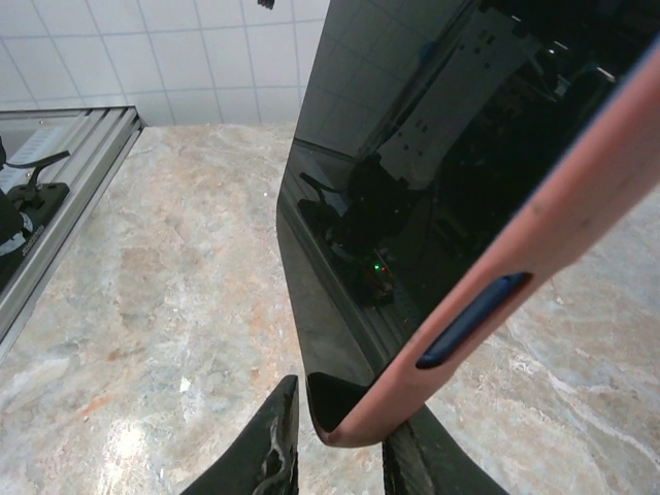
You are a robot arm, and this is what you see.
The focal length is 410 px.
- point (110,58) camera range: 603 millimetres
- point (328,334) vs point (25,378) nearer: point (328,334)
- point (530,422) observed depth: 293 millimetres
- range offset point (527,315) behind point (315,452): 78 millimetres
